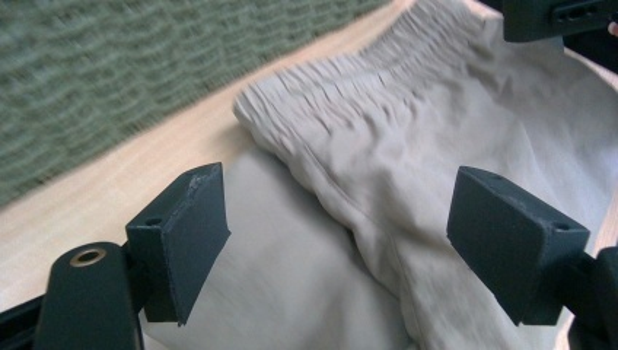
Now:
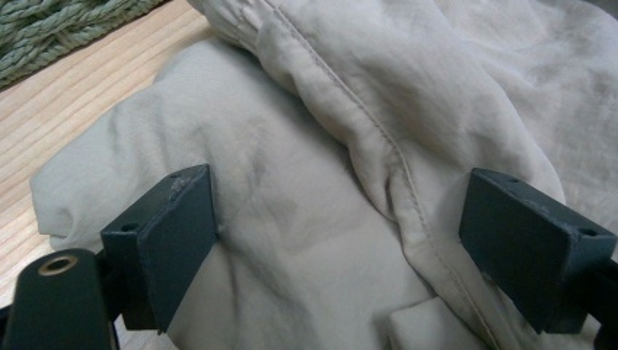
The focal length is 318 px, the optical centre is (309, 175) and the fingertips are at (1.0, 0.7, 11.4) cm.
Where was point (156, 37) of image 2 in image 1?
[203, 124]
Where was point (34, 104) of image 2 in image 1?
[116, 176]
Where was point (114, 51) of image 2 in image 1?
[172, 134]
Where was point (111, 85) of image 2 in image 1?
[172, 163]
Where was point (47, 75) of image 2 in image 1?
[124, 152]
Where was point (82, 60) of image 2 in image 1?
[150, 141]
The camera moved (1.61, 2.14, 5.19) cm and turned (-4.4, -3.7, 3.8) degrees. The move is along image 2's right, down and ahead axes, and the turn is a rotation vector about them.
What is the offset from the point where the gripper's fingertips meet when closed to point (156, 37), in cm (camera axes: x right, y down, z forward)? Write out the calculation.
Match in image 1: (203, 124)
Lens distortion: small
With the camera's turn undone = (203, 124) rotated by (4.4, 3.7, -3.8) degrees = (220, 106)
Parallax in y = 106 - 37 = 69 px
Pixels from centre = 106 - 175 = -69 px
Depth = (focal length · move down - pixels from centre · move ahead) / parallax = (318 · 2.14 - (-69) · 5.19) / 69 = (680.52 - (-358.11)) / 69 = 1038.63 / 69 = 15.1 cm
Right of the camera = (x - centre x) · depth / focal length = (156 - 309) · 15.1 / 318 = -7.3 cm
Down from the camera = (y - centre y) · depth / focal length = (37 - 175) · 15.1 / 318 = -6.6 cm
Offset = (right, down, depth) - fingertips = (-7.3, -6.6, 15.1) - (1.0, 0.7, 11.4) = (-8.3, -7.3, 3.7) cm
Between the fingers? no
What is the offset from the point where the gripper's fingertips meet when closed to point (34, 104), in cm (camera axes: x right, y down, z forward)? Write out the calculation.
Match in image 1: (116, 176)
Lens distortion: small
With the camera's turn undone = (116, 176) rotated by (4.4, 3.7, -3.8) degrees = (143, 164)
Parallax in x = 143 - 34 = 109 px
Pixels from centre = 143 - 309 = -166 px
Depth = (focal length · move right - pixels from centre · move ahead) / parallax = (318 · 1.61 - (-166) · 5.19) / 109 = (511.98 - (-861.54)) / 109 = 1373.52 / 109 = 12.6 cm
Right of the camera = (x - centre x) · depth / focal length = (34 - 309) · 12.6 / 318 = -10.9 cm
Down from the camera = (y - centre y) · depth / focal length = (104 - 175) · 12.6 / 318 = -2.8 cm
Offset = (right, down, depth) - fingertips = (-10.9, -2.8, 12.6) - (1.0, 0.7, 11.4) = (-11.9, -3.5, 1.2) cm
Between the fingers? no
